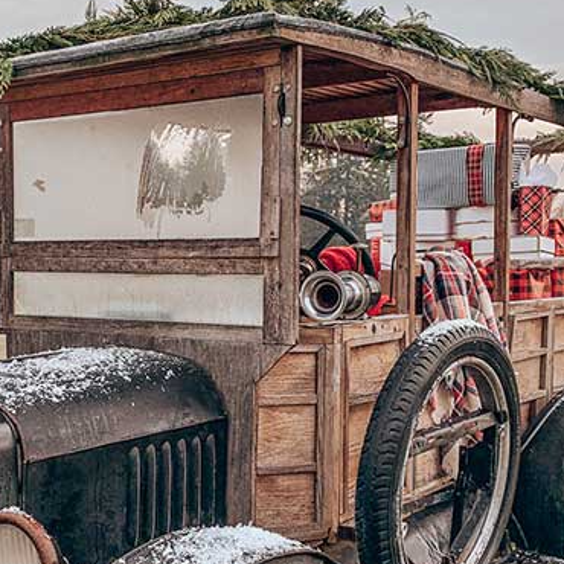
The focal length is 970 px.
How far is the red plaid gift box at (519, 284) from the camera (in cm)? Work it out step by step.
Edge pixels: (478, 272), (551, 282)
Real size: about 34.0 cm
Size in the image = sqrt((551 - 478)^2 + (282 - 272)^2) = 74 px
Distance = focal length * real size / size in the image = 970 * 34.0 / 74 = 445.7 cm
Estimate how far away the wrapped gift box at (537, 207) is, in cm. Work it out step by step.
Edge pixels: (535, 185), (535, 236)
Real size: about 23.4 cm
Size in the image = 236 - 185 = 51 px
Distance = focal length * real size / size in the image = 970 * 23.4 / 51 = 445.1 cm
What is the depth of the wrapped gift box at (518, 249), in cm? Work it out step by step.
Edge pixels: (472, 249), (554, 249)
Real size: about 37.3 cm
Size in the image = 554 - 472 = 82 px
Distance = focal length * real size / size in the image = 970 * 37.3 / 82 = 441.2 cm
